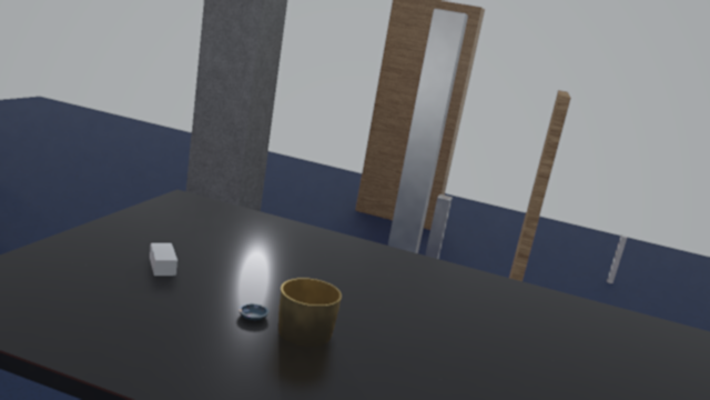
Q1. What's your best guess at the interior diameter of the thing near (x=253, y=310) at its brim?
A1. About 0.043m.

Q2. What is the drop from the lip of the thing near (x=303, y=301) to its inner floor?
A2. About 0.073m.

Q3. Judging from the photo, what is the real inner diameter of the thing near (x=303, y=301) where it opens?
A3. About 0.095m.

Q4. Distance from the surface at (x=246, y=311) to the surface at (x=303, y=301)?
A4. About 0.098m.

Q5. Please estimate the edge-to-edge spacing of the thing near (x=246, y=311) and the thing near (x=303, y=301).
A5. About 0.025m.

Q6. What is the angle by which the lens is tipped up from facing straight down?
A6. About 74°.

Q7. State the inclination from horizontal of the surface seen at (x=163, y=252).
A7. About 0°.

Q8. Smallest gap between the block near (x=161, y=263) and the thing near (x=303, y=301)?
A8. About 0.240m.

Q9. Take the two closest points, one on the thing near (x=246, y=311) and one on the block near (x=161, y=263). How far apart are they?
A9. About 0.169m.

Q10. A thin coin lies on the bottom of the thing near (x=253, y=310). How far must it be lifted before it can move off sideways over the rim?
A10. About 0.008m.

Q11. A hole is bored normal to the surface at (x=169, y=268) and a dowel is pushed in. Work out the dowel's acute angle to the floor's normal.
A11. About 90°.

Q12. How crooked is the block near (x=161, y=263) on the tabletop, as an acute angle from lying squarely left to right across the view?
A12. About 67°.

